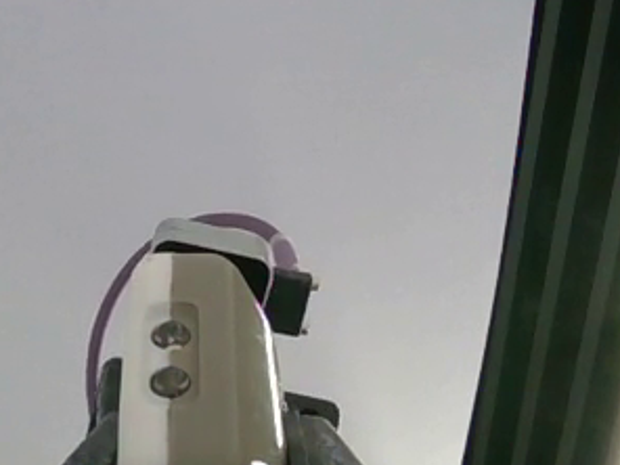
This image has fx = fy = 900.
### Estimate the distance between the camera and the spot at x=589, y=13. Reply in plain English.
The camera is 249.5 cm from the spot at x=589, y=13.

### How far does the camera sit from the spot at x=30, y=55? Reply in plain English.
Around 64.8 cm.

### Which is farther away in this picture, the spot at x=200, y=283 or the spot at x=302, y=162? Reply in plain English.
That would be the spot at x=302, y=162.

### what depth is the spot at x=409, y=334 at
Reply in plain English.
About 91.7 cm from the camera.

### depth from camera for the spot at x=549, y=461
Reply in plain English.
It's about 271.0 cm away.

